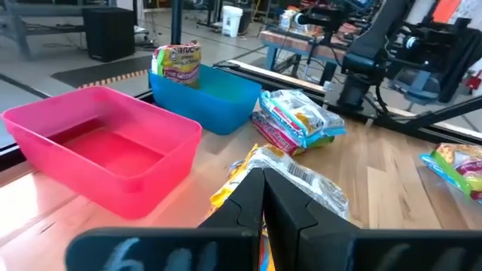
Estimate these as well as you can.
How far forward until the jaws are level with the packet at [176, 59], in cm? Leave out the unit. -> 35.7
To grab the packet at [176, 59], do I steer left or right? -> left
Need the vertical delta between the gripper's pointing axis and the packet at [176, 59] in end-effector coordinates. [cm] -> 3.9 up
